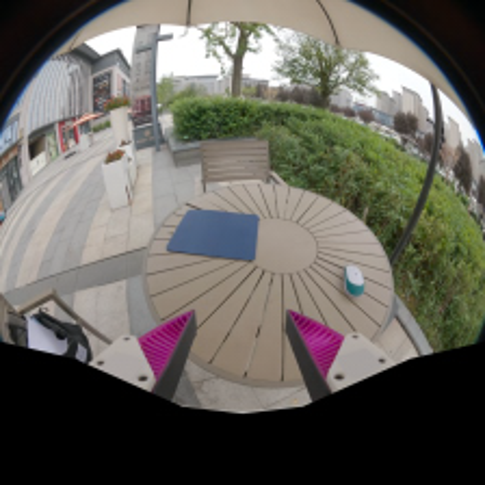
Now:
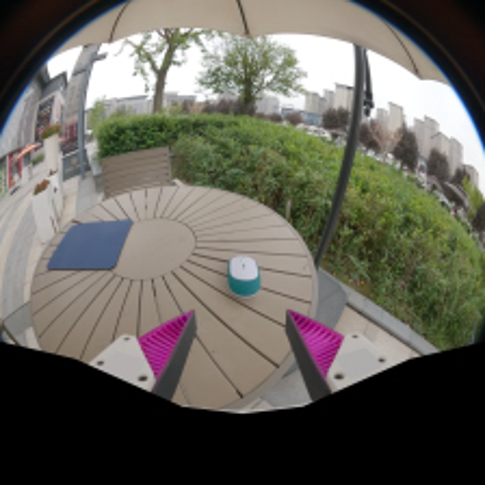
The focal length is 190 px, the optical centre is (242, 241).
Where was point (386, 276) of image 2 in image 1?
[430, 298]
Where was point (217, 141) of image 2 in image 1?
[301, 135]
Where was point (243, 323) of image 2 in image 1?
[352, 314]
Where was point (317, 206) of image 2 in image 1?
[390, 219]
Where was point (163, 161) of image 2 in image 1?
[263, 154]
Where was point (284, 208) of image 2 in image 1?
[361, 214]
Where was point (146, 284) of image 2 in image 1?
[285, 278]
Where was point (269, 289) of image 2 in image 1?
[367, 293]
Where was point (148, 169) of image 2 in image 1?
[247, 160]
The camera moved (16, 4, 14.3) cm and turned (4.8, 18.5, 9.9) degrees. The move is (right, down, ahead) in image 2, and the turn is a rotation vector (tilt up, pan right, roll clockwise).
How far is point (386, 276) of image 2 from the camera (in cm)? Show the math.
In image 1: (430, 298)
Lens distortion: too large to triangulate
Depth ~ 120.5 cm
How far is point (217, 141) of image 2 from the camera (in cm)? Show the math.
In image 1: (301, 135)
Lens distortion: too large to triangulate
Depth ~ 257.3 cm
